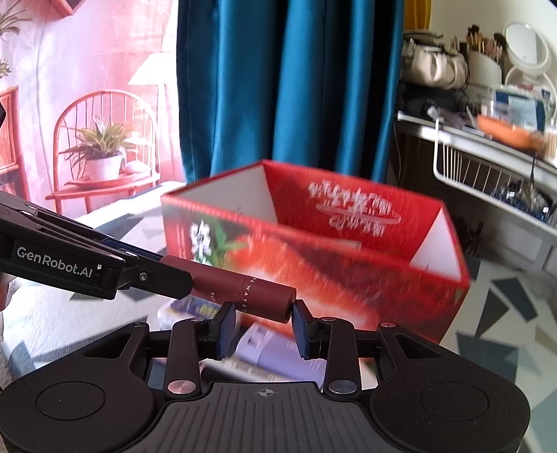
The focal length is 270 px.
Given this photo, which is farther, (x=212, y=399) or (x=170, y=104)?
(x=170, y=104)

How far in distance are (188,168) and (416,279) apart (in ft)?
2.16

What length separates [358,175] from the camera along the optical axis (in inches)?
21.96

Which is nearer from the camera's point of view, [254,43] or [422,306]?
[422,306]

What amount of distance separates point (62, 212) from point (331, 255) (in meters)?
1.02

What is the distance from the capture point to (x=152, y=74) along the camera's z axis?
0.80 m

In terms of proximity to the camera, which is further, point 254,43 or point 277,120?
point 277,120

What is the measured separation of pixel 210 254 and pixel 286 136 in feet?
1.22

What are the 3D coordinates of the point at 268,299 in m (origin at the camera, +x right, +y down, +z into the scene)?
(-0.005, 0.038, 0.140)

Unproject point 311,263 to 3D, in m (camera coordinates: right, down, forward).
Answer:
(0.027, 0.029, 0.215)

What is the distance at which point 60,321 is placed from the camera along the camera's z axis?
9.40 inches

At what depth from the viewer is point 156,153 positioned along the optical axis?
3.086ft

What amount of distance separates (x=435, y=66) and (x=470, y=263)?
42.5 centimetres

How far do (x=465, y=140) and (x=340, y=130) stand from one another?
268 mm

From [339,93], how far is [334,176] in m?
0.23

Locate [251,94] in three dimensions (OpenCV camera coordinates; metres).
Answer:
(-0.053, -0.273, 0.518)

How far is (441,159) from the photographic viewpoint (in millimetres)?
489

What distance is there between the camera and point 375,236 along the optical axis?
406 mm

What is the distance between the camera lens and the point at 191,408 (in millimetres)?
46

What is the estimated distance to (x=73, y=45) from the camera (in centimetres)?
57.8

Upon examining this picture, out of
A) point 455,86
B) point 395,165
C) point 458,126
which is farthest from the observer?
point 395,165

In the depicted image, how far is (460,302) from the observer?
0.17 metres

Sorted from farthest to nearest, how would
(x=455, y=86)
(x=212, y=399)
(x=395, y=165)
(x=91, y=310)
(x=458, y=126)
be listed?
(x=395, y=165) > (x=455, y=86) > (x=458, y=126) > (x=91, y=310) > (x=212, y=399)
